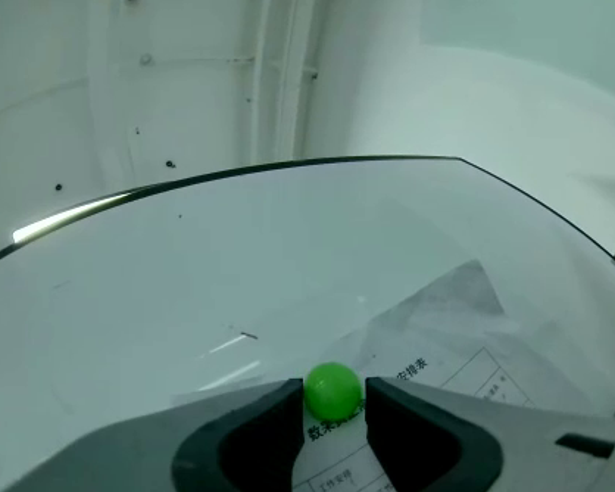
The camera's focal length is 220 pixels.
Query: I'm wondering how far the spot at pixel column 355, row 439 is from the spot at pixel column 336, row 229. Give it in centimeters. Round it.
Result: 18 cm
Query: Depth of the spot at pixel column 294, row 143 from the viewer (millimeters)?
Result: 2106 mm
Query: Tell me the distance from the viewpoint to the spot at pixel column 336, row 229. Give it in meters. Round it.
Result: 0.23 m
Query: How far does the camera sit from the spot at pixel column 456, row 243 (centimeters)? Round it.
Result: 22 cm
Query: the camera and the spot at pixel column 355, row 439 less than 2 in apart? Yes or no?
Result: no
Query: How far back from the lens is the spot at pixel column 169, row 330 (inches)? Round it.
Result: 5 in
